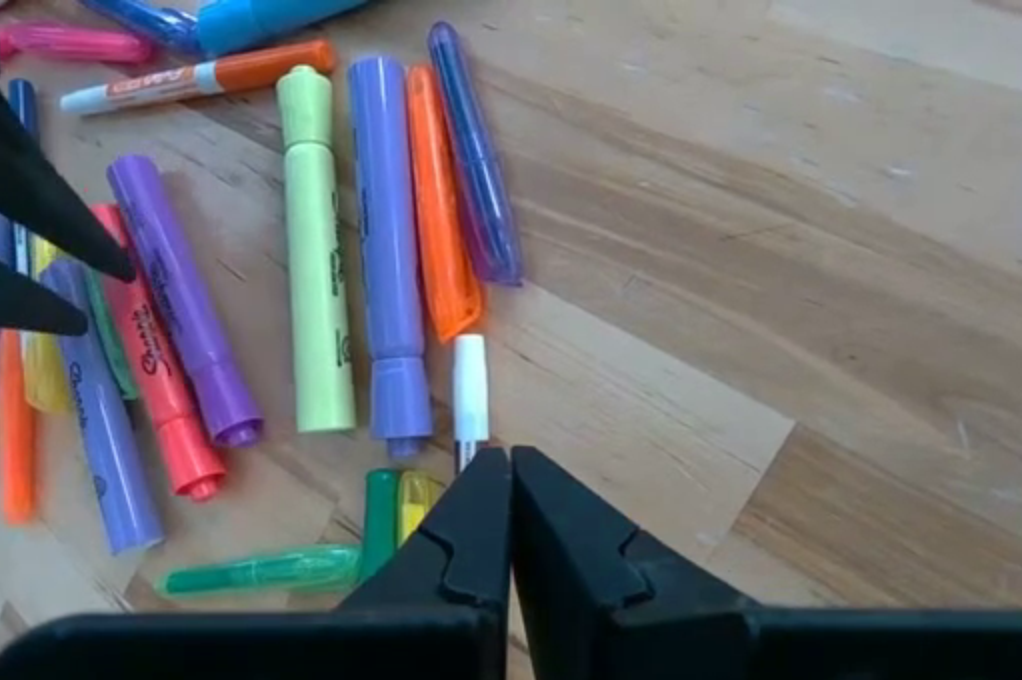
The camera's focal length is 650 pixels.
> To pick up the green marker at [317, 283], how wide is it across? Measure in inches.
0.6in
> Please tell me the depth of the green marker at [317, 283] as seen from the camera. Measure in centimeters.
20.1cm
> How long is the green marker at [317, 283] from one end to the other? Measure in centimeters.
11.8cm
